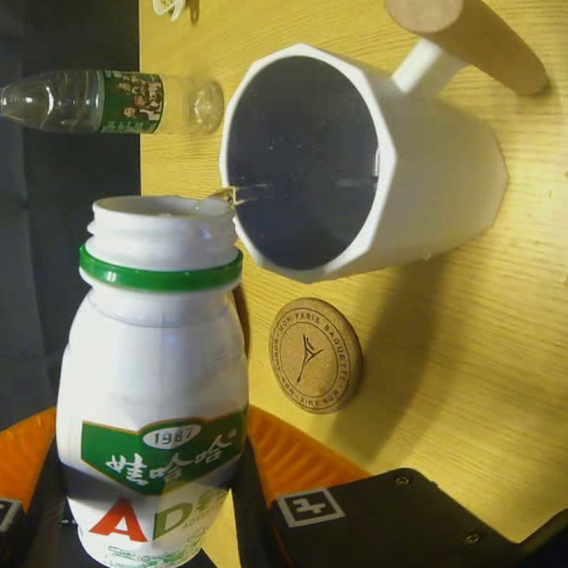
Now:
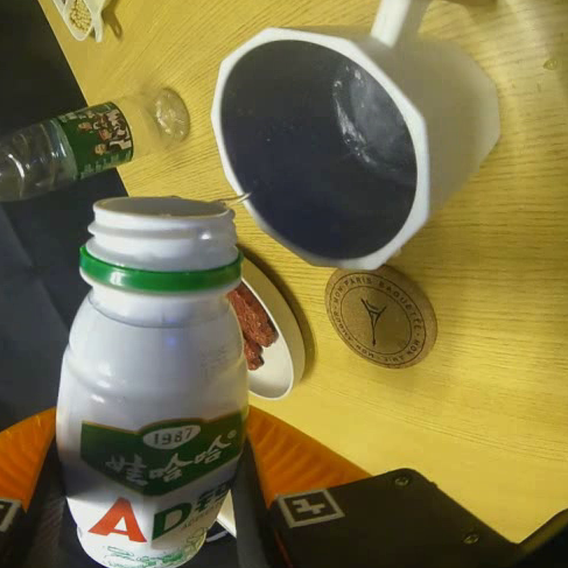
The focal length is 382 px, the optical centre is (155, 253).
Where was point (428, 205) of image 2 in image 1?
[368, 247]
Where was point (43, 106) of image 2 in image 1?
[98, 58]
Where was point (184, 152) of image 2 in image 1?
[206, 145]
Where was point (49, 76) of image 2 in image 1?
[115, 34]
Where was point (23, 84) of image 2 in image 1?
[95, 33]
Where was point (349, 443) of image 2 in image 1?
hidden
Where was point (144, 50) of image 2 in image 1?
[209, 41]
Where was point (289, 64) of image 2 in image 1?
[311, 84]
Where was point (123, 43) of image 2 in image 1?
[194, 29]
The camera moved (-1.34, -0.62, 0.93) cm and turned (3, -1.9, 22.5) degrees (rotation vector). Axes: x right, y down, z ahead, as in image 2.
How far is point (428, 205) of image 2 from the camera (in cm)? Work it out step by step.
In image 1: (368, 247)
Lens distortion: too large to triangulate
Depth by eye ≈ 7.3 cm
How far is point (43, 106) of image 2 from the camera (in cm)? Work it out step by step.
In image 1: (98, 58)
Lens distortion: too large to triangulate
Depth by eye ≈ 61.9 cm
